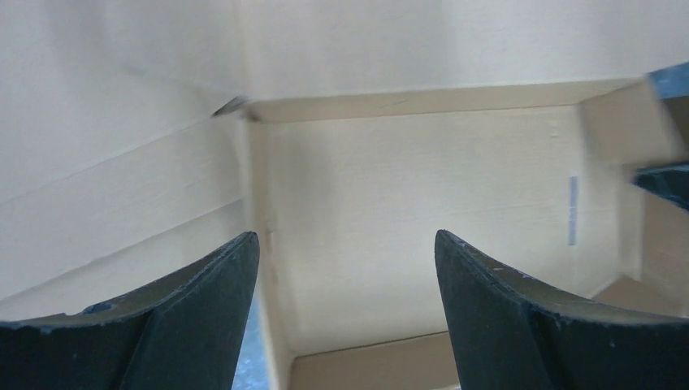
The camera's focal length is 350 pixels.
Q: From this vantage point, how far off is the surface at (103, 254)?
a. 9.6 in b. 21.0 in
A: a. 9.6 in
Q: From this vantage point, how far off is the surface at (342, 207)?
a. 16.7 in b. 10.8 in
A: b. 10.8 in
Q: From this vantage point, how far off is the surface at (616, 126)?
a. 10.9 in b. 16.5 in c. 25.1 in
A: a. 10.9 in
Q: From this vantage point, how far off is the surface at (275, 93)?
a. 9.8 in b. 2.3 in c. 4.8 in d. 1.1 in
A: a. 9.8 in
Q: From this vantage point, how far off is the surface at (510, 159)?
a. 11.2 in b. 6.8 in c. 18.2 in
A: a. 11.2 in
